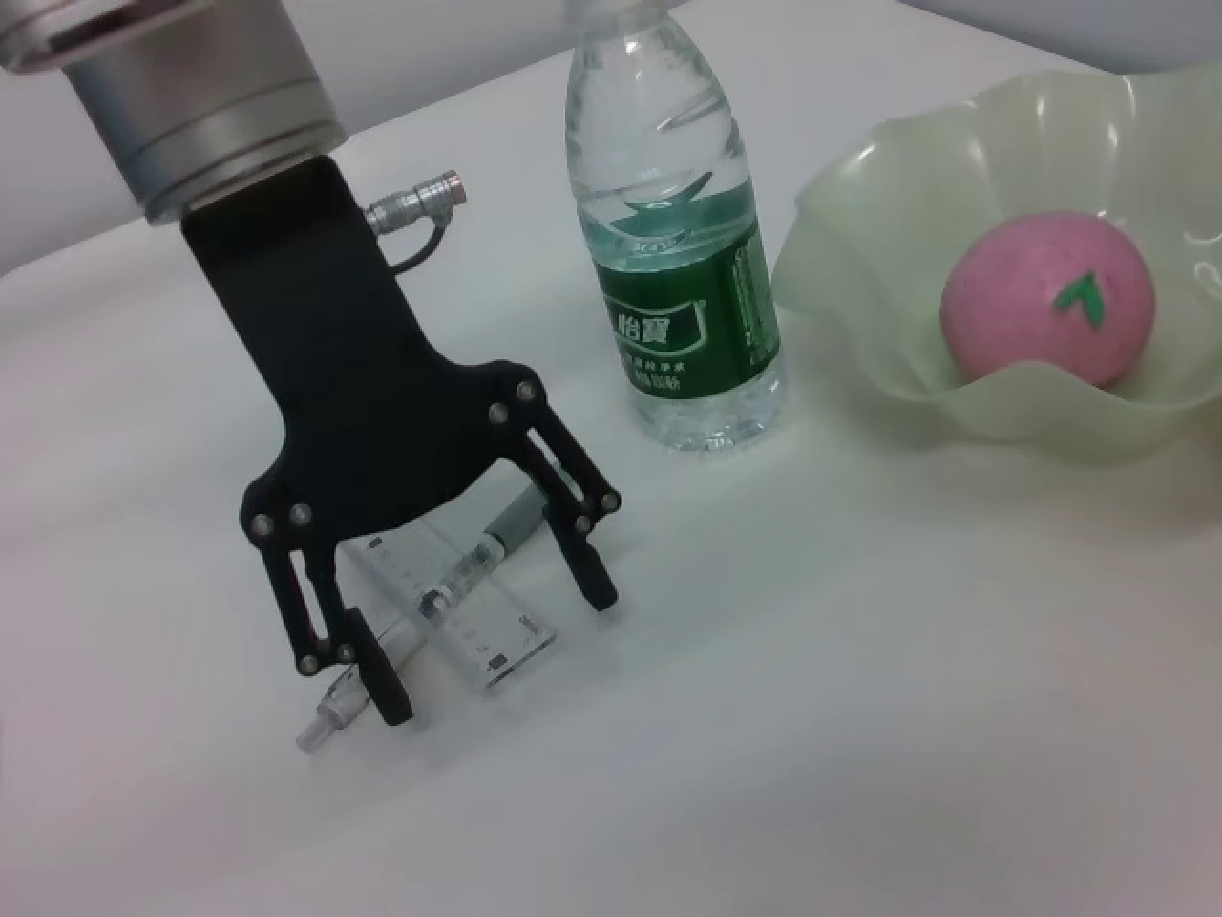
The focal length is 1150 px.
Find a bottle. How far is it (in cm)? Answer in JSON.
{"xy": [676, 230], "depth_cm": 37.5}
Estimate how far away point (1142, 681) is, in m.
0.31
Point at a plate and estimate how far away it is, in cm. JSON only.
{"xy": [900, 362], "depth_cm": 41.1}
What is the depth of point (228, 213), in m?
0.27
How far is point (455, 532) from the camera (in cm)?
43.5
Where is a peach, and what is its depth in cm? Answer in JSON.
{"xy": [1047, 302], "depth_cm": 37.4}
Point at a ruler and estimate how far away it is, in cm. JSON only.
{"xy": [447, 614], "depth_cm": 38.8}
